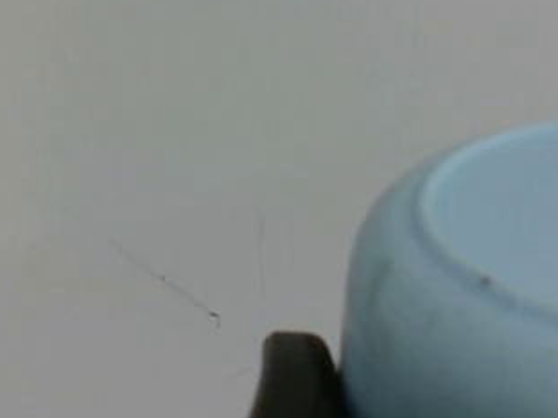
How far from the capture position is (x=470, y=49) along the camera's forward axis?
47.3 cm

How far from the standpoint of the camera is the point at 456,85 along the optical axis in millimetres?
477

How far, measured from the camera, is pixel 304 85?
465mm

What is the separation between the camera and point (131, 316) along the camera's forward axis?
483mm

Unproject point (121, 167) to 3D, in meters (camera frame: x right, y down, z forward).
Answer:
(-0.067, -0.018, 0.462)

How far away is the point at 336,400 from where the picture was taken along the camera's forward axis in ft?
0.340

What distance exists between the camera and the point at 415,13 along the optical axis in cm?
46.5

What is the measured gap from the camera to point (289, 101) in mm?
466

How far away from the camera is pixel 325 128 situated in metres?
0.472

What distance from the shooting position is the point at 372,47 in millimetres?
466

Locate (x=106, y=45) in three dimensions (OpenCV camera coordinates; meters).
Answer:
(-0.071, -0.068, 0.445)
